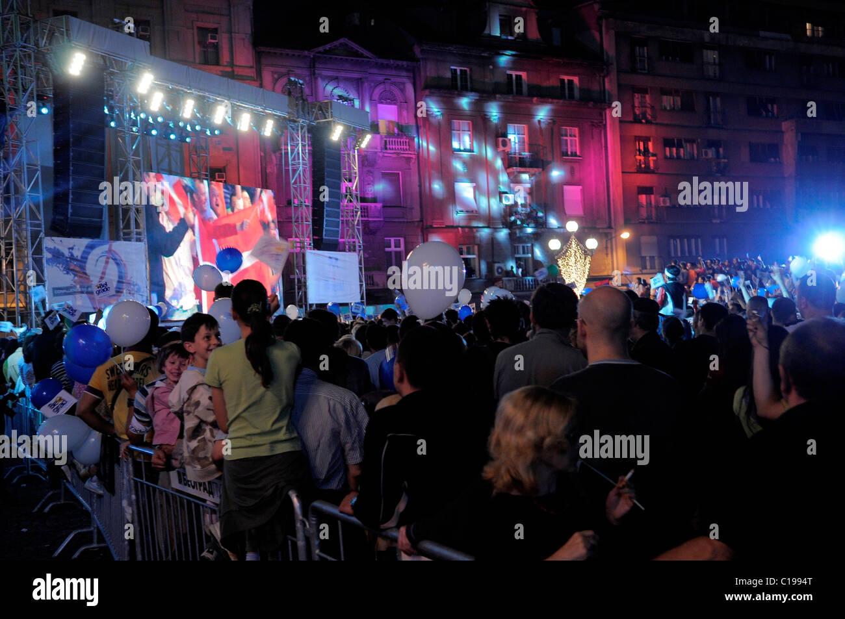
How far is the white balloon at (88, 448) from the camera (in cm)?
647.3
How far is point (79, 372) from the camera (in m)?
7.18
